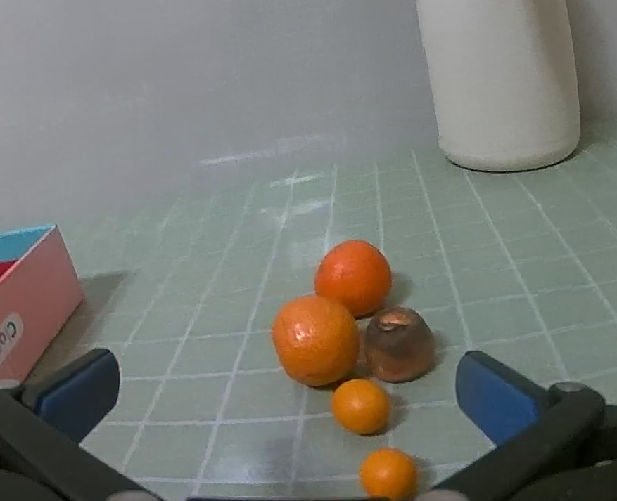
Prompt: Give me the range from the camera to point (x=491, y=71).
Response: roughly 13.8 inches

Prompt: How much is the distance from point (x=507, y=410) to point (x=22, y=226)?
Response: roughly 26.5 inches

Prompt: closer one? point (x=147, y=131) / point (x=467, y=72)
Response: point (x=467, y=72)

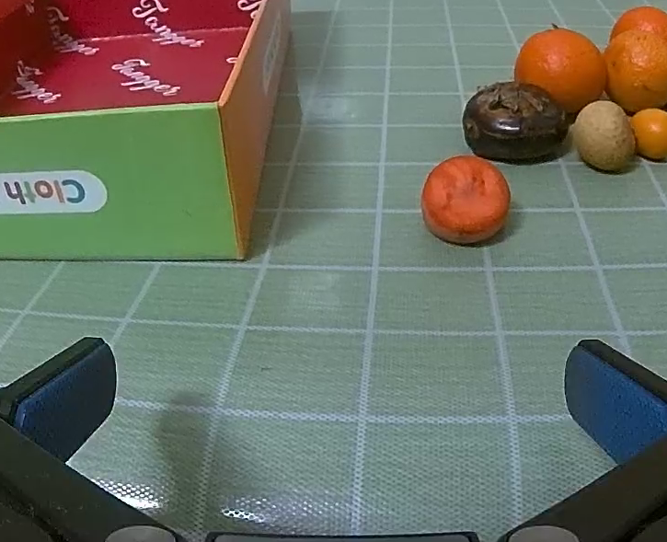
Prompt: Give me the range from the camera to point (x=503, y=63).
Response: roughly 13.6 inches

Prompt: How much is the distance from point (x=497, y=314) to point (x=245, y=170)?
Response: roughly 3.8 inches

Prompt: closer one? point (x=497, y=314) / point (x=155, y=42)
Response: point (x=497, y=314)

